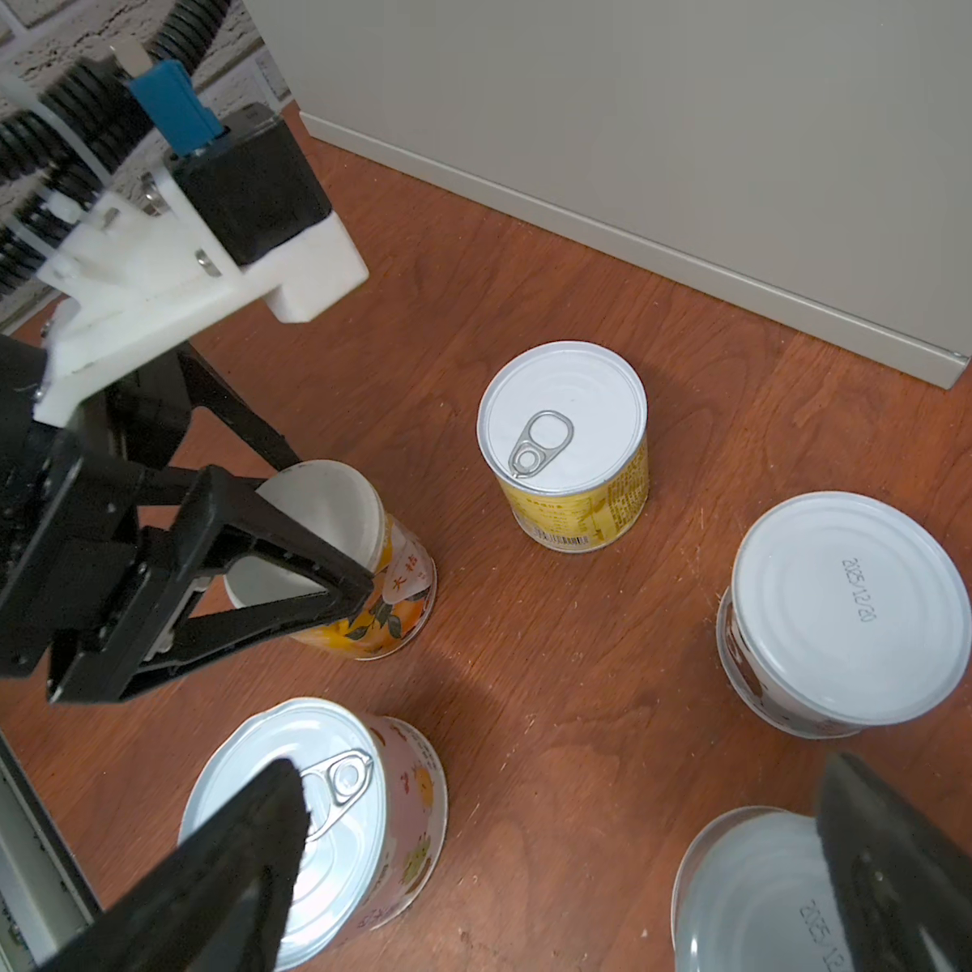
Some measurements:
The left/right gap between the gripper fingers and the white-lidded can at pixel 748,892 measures 0.056 meters right.
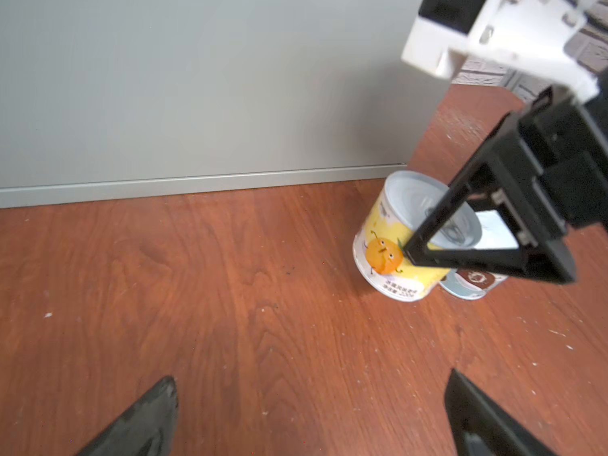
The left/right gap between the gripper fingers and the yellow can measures 0.056 meters right.
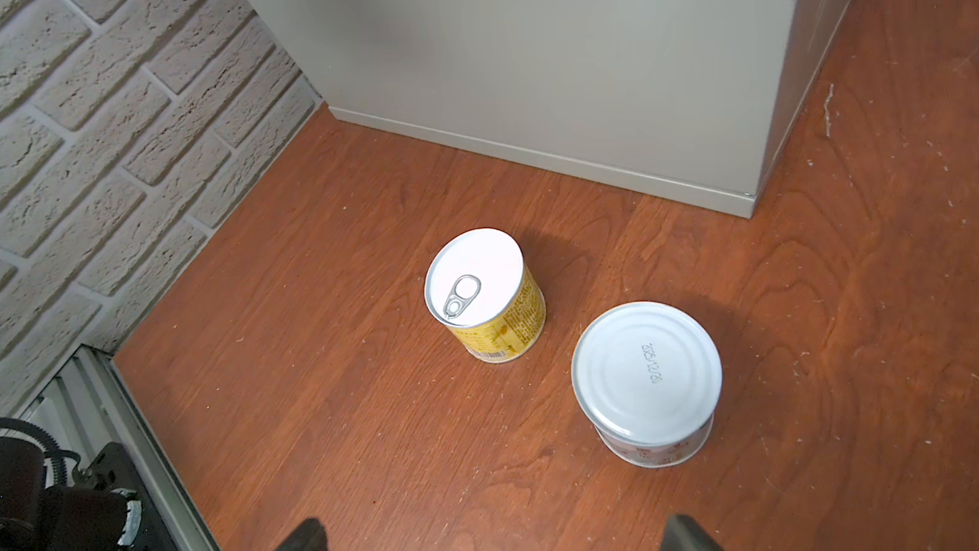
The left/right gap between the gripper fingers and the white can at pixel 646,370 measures 0.084 meters right.
